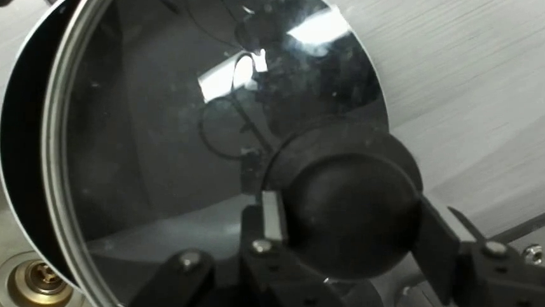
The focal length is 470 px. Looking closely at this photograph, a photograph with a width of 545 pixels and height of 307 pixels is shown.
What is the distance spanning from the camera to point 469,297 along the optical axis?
0.116 m

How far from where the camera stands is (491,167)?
1.416 feet

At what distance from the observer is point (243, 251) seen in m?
0.124

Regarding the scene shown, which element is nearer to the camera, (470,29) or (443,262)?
(443,262)

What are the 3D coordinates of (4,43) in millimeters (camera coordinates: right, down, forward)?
(-200, -82, 346)

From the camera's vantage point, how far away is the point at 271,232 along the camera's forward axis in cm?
13.6

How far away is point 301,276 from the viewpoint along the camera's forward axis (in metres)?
0.107

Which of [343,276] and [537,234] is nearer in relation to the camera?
[343,276]

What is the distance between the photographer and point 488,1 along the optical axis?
38.8 cm

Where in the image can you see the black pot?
(23, 129)

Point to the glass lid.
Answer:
(246, 105)

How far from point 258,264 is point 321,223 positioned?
1.51 inches

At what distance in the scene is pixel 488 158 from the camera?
42.9cm

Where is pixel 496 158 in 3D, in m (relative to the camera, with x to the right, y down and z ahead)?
(0.204, 0.005, 0.430)

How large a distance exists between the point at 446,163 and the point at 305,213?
0.311 m

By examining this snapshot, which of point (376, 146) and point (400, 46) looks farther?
point (400, 46)

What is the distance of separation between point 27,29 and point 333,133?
28.3 centimetres

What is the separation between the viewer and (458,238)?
0.134 m

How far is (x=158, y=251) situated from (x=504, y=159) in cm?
33.9
